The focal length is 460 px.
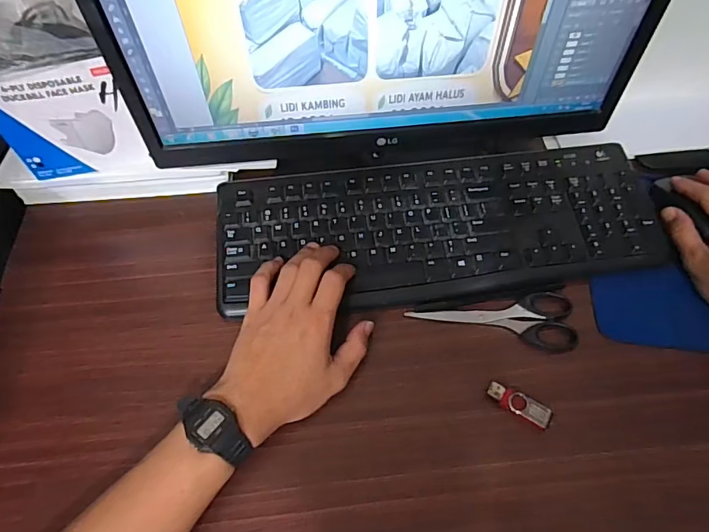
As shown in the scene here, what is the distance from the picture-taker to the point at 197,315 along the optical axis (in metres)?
0.451

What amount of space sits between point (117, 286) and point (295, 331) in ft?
0.739

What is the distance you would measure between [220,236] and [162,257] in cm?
9.3

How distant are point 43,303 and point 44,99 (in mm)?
188

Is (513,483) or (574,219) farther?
(574,219)

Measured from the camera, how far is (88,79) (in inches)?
15.26

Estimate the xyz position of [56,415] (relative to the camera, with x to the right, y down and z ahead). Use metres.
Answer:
(-0.258, 0.129, 0.399)

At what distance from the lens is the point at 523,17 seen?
0.358 metres

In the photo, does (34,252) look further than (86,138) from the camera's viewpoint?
Yes

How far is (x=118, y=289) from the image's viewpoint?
1.550ft

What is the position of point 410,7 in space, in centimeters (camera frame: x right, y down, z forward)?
(4.2, -19.3, 34.3)

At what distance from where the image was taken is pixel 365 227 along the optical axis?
1.498 ft

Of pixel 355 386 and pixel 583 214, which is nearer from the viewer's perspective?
pixel 355 386

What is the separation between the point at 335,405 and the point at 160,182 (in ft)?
1.014

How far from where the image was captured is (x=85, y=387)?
40.9 centimetres

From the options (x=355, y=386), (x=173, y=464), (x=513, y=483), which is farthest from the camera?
(x=355, y=386)

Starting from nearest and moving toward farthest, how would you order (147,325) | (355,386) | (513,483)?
1. (513,483)
2. (355,386)
3. (147,325)

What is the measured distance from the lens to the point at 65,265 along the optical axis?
18.91 inches

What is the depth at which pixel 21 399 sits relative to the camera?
39.6 centimetres

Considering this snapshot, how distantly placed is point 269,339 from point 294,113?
0.198 metres

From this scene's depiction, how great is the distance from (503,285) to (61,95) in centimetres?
42.7

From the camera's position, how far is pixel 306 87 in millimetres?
388

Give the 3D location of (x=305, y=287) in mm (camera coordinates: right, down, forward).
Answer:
(-41, 18, 385)
